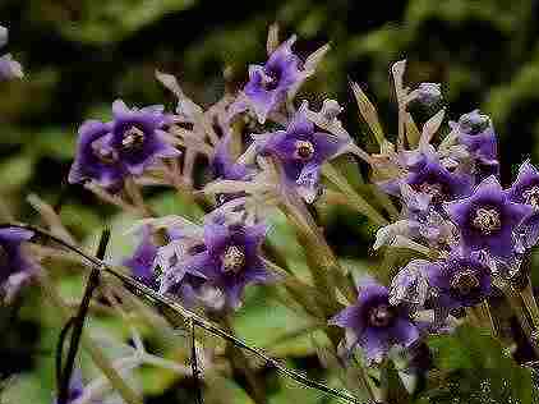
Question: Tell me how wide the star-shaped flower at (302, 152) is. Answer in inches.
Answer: 0.8 in

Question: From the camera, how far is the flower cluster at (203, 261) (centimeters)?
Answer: 52.2 cm

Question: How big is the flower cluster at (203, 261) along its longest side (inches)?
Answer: 1.5 in

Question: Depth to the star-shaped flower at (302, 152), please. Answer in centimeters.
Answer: 52.1 cm

